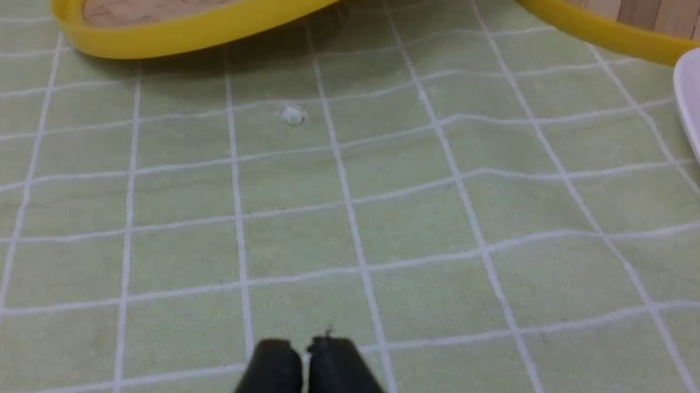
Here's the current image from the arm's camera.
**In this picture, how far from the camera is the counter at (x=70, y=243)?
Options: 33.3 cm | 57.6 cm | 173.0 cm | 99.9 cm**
33.3 cm

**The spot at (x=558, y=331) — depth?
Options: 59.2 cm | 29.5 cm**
29.5 cm

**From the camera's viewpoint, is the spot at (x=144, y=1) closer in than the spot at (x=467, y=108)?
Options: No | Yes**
No

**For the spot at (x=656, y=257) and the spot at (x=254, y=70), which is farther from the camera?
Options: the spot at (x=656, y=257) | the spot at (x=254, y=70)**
the spot at (x=254, y=70)

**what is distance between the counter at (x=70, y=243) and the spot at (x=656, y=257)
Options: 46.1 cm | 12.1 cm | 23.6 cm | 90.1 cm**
23.6 cm

